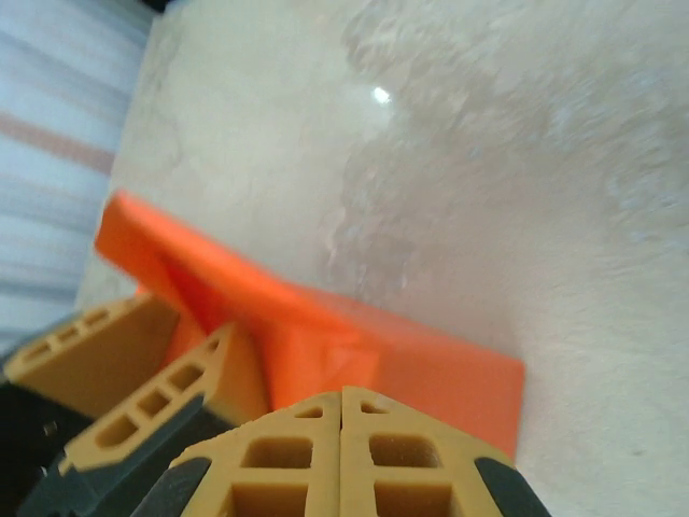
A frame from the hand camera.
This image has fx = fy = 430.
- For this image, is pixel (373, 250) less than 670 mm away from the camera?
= Yes
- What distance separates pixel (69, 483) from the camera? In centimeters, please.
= 10.8
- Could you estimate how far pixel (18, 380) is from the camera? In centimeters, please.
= 15.2
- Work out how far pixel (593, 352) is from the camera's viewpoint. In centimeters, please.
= 21.8
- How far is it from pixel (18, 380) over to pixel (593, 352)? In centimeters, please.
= 25.6
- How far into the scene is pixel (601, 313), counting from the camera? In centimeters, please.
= 22.0
